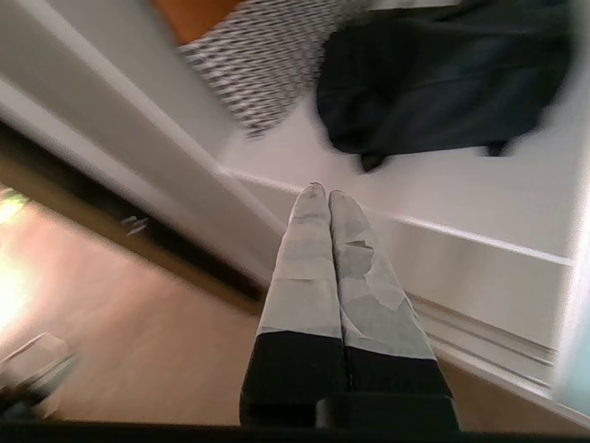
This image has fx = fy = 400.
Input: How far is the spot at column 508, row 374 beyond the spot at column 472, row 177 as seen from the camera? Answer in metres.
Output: 0.273 m.
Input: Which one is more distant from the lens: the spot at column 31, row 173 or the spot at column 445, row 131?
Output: The spot at column 31, row 173.
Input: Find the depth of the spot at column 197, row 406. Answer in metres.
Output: 1.147 m.
